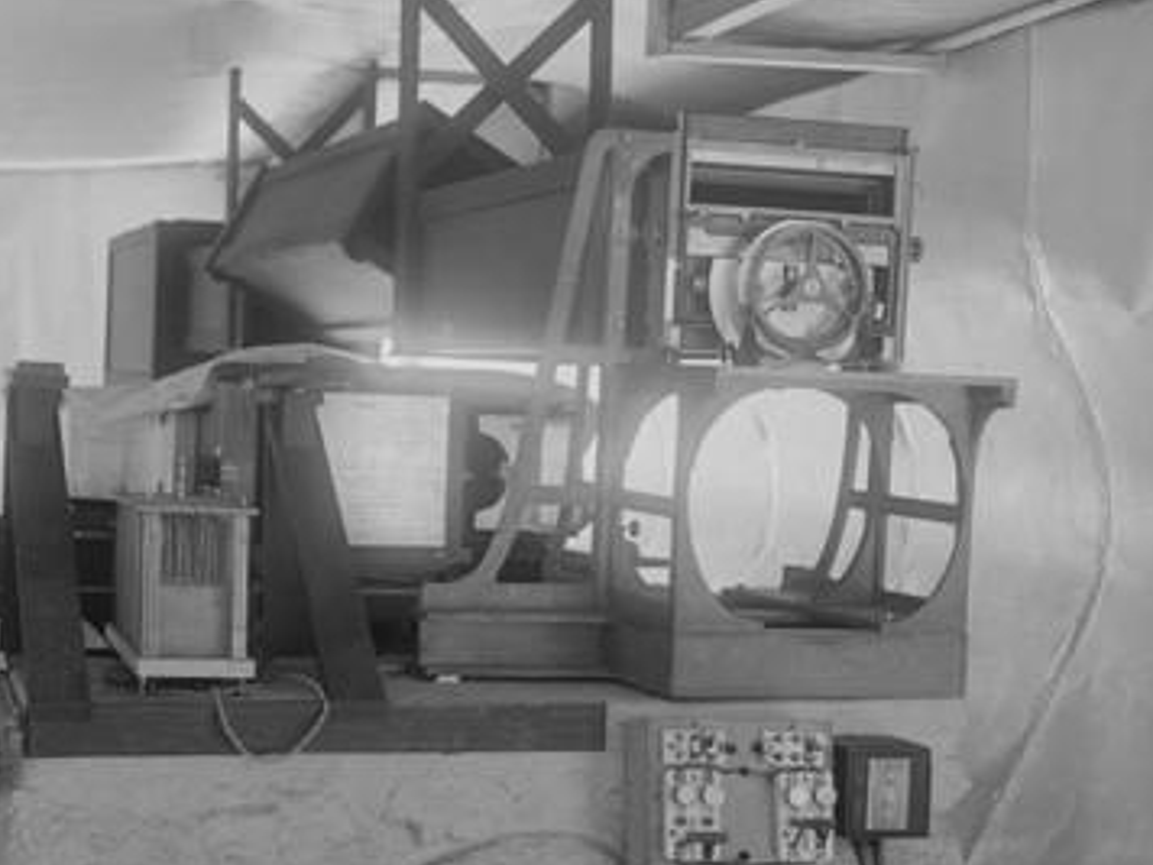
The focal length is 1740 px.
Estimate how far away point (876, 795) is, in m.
2.268
